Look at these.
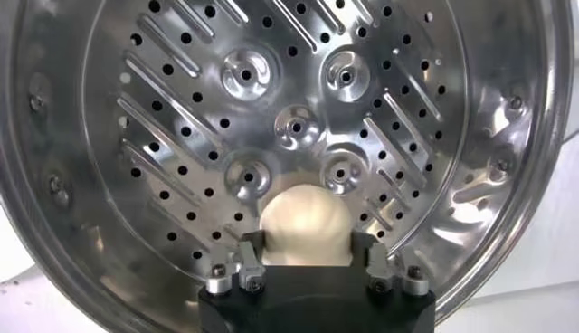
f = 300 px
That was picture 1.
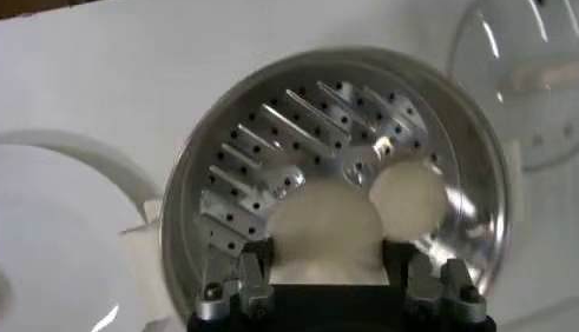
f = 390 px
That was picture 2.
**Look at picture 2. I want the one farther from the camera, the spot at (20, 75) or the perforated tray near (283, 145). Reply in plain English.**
Looking at the spot at (20, 75) and the perforated tray near (283, 145), the one further back is the spot at (20, 75).

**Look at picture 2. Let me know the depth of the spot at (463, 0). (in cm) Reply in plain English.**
The spot at (463, 0) is at a depth of 50.5 centimetres.

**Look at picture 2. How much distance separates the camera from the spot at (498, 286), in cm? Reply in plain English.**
Measured from the camera, the spot at (498, 286) is 60.0 centimetres away.

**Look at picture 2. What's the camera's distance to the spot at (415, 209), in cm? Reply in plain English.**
In camera coordinates, the spot at (415, 209) has a depth of 34.7 centimetres.

